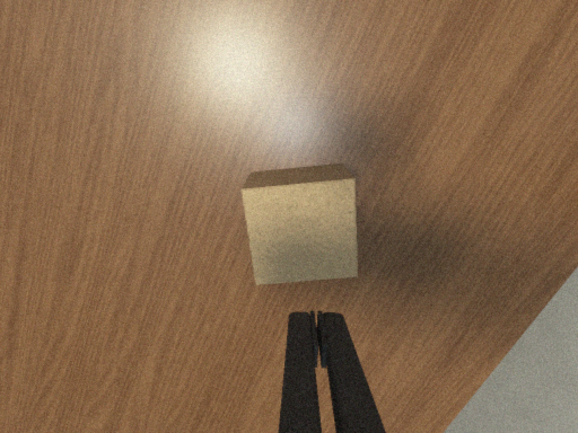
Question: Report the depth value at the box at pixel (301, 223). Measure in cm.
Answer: Somewhere near 18.1cm.

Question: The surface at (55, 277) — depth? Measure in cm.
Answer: 24.7cm or so.

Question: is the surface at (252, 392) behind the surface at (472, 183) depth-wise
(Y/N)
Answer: Y.

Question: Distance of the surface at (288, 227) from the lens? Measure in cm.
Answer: Close to 18.1cm.

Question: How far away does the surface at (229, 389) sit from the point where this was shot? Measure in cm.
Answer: Roughly 28.3cm from the viewpoint.

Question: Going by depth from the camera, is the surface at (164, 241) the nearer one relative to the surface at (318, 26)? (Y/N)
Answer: N.

